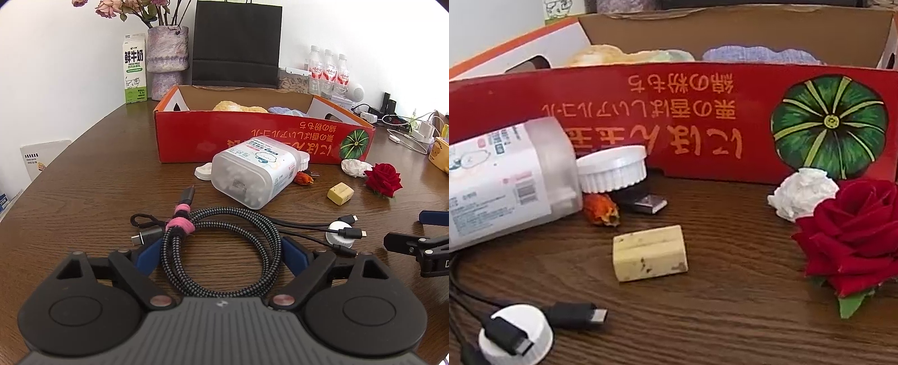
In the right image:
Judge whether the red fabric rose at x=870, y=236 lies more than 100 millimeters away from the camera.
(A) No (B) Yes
B
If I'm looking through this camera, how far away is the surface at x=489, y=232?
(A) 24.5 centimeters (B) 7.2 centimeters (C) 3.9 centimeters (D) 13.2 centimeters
A
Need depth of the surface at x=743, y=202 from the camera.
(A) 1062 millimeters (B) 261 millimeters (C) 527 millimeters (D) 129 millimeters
B
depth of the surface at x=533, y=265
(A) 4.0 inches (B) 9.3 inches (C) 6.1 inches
B
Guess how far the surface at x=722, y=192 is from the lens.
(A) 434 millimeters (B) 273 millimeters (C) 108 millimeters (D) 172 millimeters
B
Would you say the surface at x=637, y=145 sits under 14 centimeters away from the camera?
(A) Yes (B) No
B
